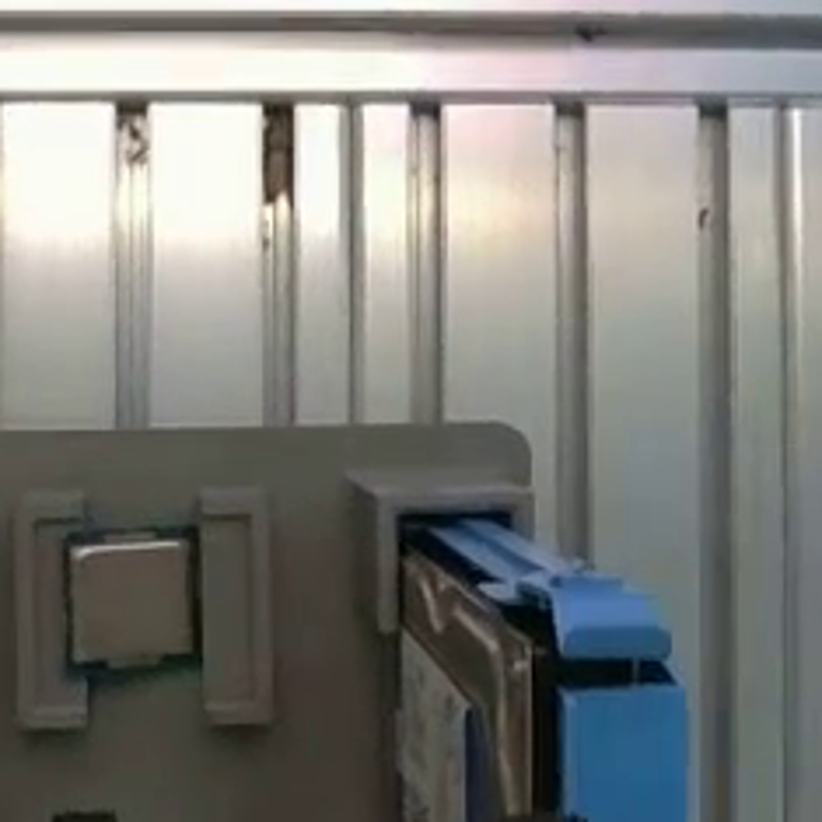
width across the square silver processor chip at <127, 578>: 3.1 cm.
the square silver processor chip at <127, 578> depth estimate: 35.6 cm.
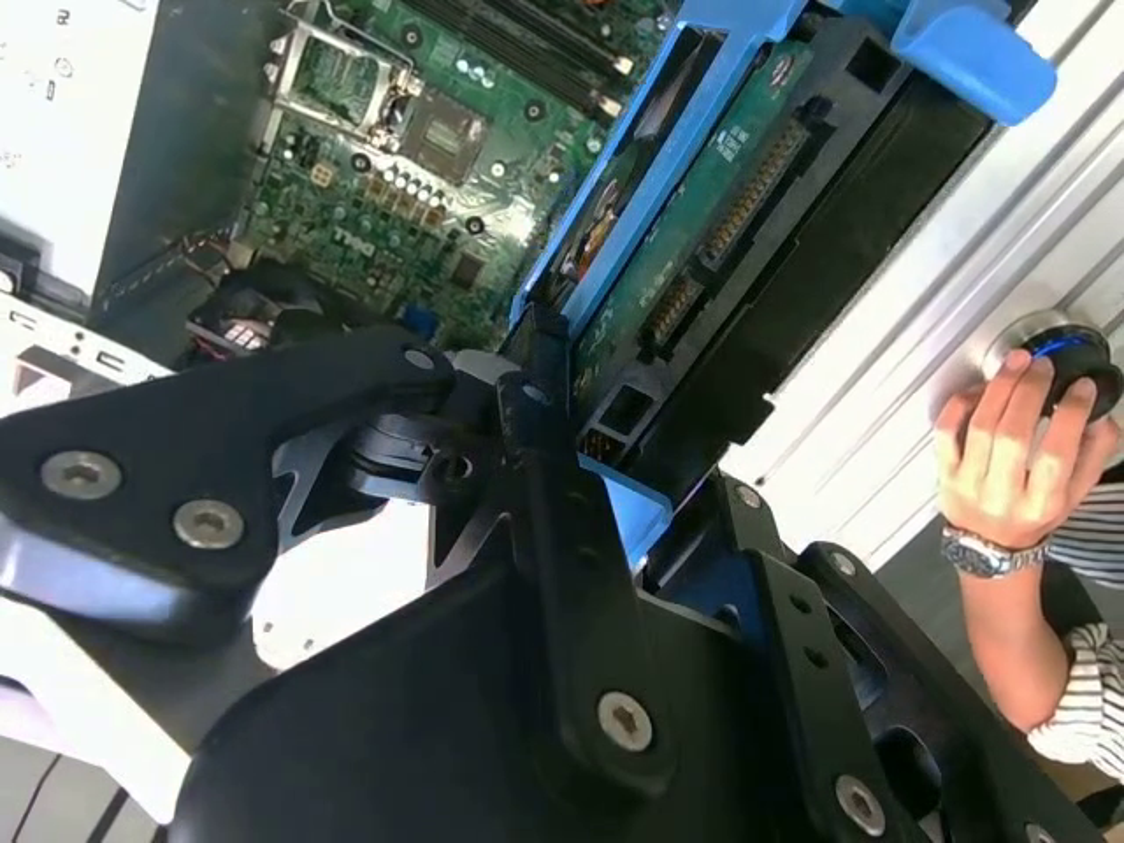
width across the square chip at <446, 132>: 4.2 cm.
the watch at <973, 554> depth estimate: 52.1 cm.
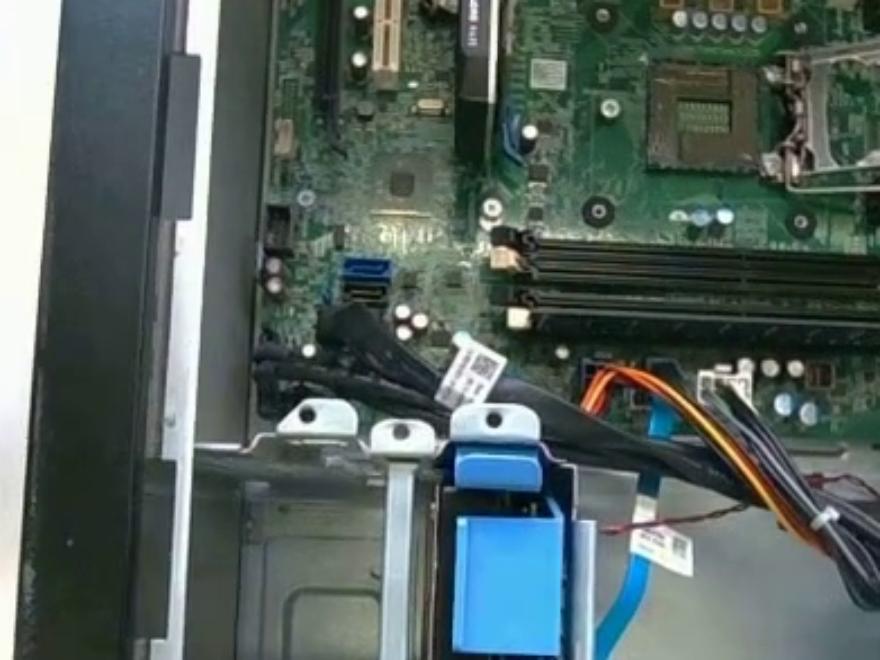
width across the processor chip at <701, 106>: 4.0 cm.
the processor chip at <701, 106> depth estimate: 32.8 cm.
